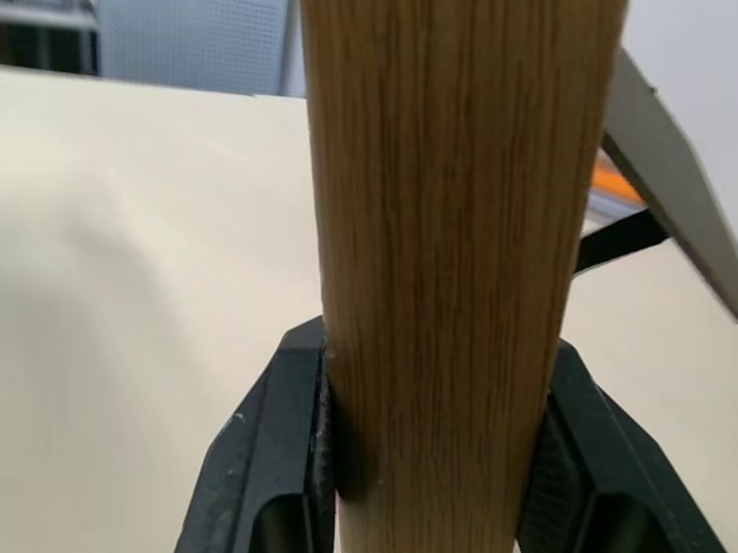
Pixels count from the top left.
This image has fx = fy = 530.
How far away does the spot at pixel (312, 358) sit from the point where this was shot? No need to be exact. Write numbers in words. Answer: Seven centimetres
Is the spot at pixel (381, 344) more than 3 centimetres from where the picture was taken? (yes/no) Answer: Yes
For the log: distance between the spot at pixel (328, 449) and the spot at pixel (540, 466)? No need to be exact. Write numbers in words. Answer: Three centimetres
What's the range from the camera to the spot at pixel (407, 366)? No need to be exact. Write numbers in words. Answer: Six centimetres
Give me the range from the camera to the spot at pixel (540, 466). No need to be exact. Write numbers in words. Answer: Seven centimetres
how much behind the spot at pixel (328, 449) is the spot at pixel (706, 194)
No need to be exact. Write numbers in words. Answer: Three centimetres
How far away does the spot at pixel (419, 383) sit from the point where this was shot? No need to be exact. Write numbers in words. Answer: Six centimetres
